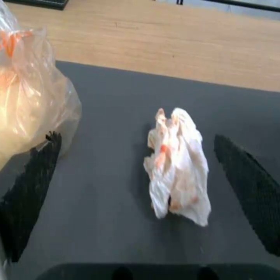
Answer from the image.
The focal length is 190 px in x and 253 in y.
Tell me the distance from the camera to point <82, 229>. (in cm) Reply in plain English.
Along the camera's viewing axis, point <82, 229> is 12.1 cm out.
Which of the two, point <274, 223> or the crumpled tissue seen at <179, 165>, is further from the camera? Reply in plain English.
Measured from the camera, the farther of point <274, 223> and the crumpled tissue seen at <179, 165> is the crumpled tissue seen at <179, 165>.
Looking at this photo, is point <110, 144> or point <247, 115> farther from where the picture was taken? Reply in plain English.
For point <110, 144> versus point <247, 115>, the deeper object is point <247, 115>.
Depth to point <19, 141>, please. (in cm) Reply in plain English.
The depth of point <19, 141> is 11.0 cm.
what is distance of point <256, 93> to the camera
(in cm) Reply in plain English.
The depth at point <256, 93> is 26.4 cm.
